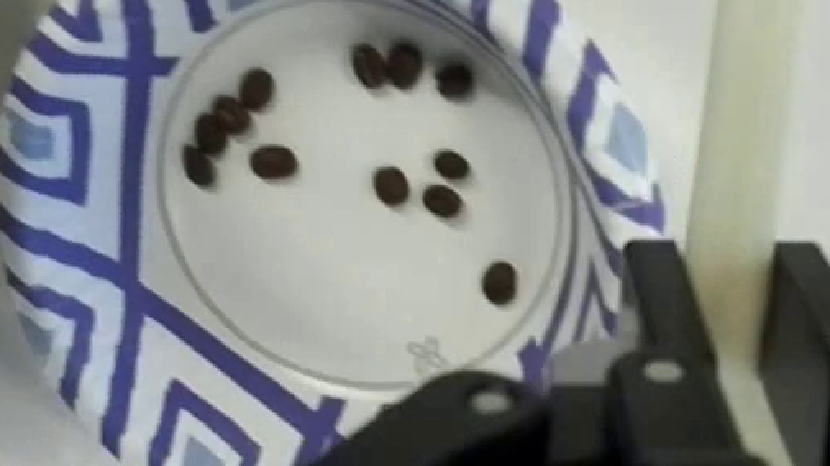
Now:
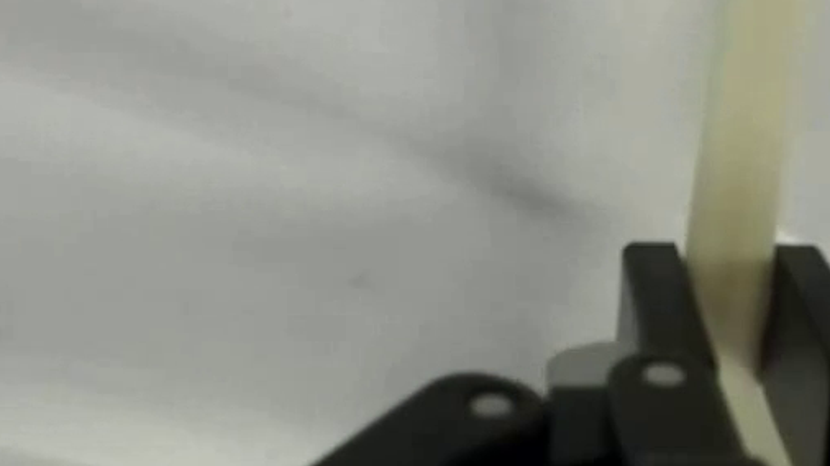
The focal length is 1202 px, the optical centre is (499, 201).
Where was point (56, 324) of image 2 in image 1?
out of view
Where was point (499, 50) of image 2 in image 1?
out of view
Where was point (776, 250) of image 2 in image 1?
on the gripper
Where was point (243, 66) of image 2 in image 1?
out of view
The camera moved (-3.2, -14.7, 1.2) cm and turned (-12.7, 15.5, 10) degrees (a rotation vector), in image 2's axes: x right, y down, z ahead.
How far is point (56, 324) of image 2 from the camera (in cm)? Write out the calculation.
Same point in image 1: out of view, so can't triangulate
Estimated depth ≈ 20.2 cm
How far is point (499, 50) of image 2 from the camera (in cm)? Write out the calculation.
Same point in image 1: out of view, so can't triangulate
Estimated depth ≈ 18.3 cm
